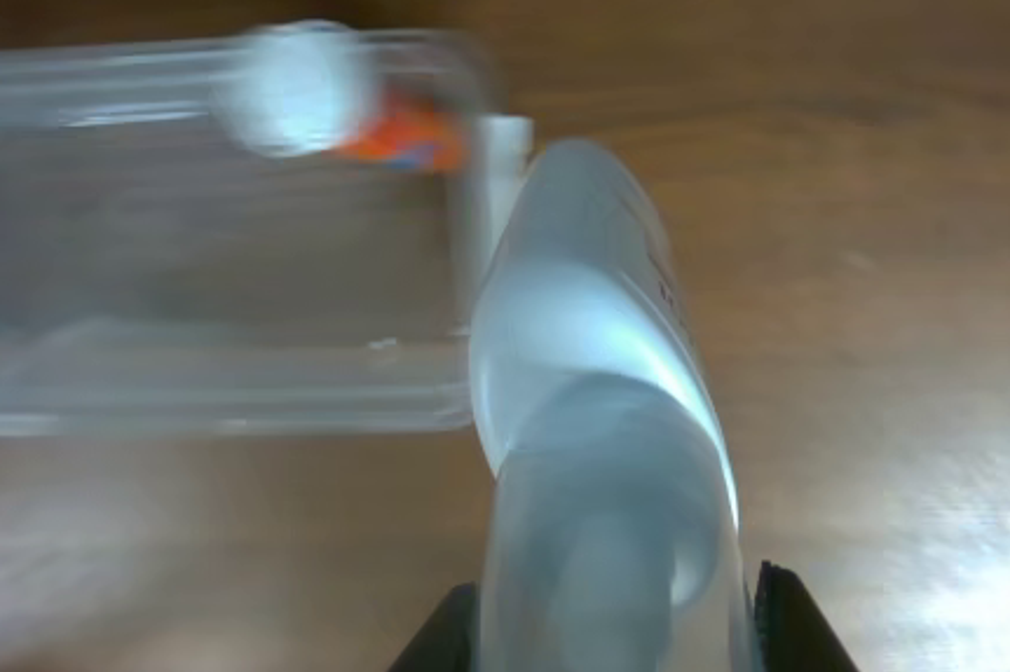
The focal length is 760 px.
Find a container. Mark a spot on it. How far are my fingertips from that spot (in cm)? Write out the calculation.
Where the fingertips would meet: pixel (575, 622), depth ≈ 9.5 cm
Container: pixel (111, 275), depth ≈ 37.7 cm
Ahead = object depth - fingertip depth = 37.7 - 9.5 = 28.2 cm
Right of the fingertips ≈ -23.2 cm
Down from the fingertips ≈ -6.9 cm
Distance = sqrt(ahead^2 + right^2 + down^2) = sqrt(28.2^2 + (-23.2)^2 + (-6.9)^2) = 37.2 cm
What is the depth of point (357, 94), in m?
0.20
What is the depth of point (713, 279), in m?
0.34
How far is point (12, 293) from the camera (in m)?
0.39
